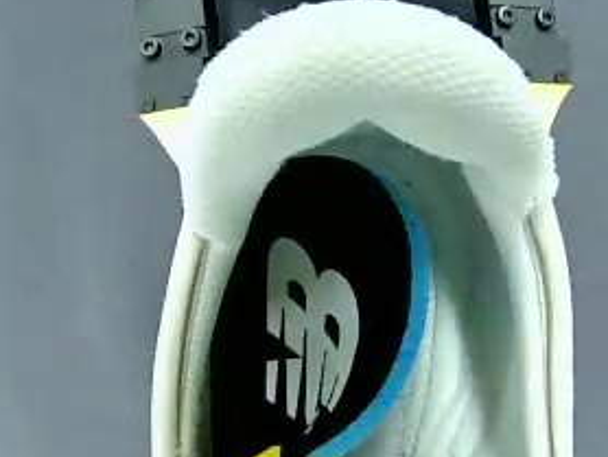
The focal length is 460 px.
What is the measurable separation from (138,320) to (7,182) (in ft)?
0.289

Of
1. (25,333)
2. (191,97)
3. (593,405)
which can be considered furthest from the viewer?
(25,333)

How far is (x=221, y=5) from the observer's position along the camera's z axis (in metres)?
0.161

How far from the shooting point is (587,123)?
0.145m

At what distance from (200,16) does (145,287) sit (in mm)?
98

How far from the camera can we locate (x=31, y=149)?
16.9 cm

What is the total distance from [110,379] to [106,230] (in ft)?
0.192

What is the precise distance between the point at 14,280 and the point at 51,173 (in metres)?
0.049

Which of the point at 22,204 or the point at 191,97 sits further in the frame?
the point at 22,204

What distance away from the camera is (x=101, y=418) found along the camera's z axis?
163 mm

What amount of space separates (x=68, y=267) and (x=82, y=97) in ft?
0.227

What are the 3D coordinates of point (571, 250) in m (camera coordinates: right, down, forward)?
(0.096, 0.006, 0.145)

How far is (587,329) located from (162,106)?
159mm

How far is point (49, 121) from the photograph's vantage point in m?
0.168

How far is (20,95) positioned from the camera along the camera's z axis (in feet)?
0.560

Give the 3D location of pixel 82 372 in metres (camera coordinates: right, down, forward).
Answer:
(-0.090, 0.057, 0.164)

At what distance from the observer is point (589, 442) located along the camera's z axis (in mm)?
141

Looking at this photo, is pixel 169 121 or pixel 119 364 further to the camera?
pixel 119 364

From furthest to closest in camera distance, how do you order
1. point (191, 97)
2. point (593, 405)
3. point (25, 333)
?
point (25, 333) > point (593, 405) > point (191, 97)

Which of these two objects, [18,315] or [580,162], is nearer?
[580,162]

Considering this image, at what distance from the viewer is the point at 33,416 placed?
0.548 ft

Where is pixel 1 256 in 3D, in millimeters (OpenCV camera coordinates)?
(-132, 9, 170)

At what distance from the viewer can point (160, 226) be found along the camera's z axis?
0.161 meters
